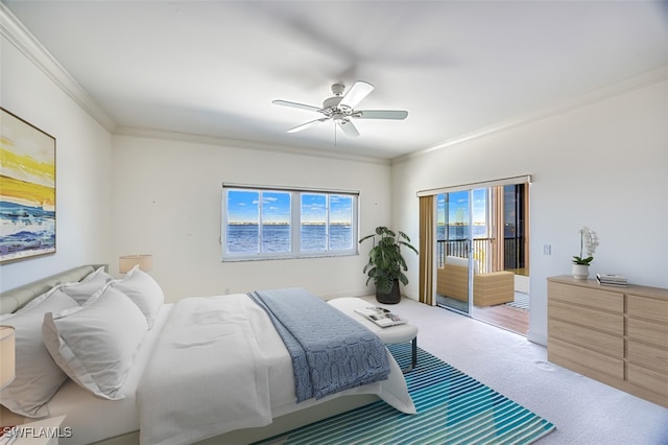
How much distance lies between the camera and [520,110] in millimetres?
3082

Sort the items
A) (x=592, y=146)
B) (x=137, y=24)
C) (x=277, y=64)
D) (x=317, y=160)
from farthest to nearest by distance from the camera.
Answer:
1. (x=317, y=160)
2. (x=592, y=146)
3. (x=277, y=64)
4. (x=137, y=24)

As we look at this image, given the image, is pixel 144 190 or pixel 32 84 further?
pixel 144 190

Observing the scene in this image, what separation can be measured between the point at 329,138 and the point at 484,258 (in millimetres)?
3941

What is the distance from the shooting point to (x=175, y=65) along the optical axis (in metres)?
2.23

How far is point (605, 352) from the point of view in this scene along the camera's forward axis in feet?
7.71

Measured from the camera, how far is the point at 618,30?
1.81 meters

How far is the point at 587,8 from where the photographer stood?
1.62m

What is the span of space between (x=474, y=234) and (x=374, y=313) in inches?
116

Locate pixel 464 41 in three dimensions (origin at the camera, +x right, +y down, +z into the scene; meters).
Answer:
(0.93, -1.28, 1.91)

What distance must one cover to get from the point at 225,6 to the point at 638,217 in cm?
372

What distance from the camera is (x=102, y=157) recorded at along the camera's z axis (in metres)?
3.34

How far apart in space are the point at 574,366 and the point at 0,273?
454 centimetres

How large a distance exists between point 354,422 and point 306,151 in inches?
154

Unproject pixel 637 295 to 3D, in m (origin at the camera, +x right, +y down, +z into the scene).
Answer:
(2.44, 0.58, 2.18)

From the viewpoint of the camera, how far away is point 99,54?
2102 millimetres

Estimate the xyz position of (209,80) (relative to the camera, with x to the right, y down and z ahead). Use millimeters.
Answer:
(-1143, -1296, 2482)

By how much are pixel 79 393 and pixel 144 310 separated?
0.80 m

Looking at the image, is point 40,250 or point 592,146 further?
point 592,146

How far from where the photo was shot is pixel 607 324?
7.66 feet

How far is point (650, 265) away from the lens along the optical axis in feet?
7.79

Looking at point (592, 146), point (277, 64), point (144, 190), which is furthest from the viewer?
point (144, 190)

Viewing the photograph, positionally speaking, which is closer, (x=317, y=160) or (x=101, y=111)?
(x=101, y=111)
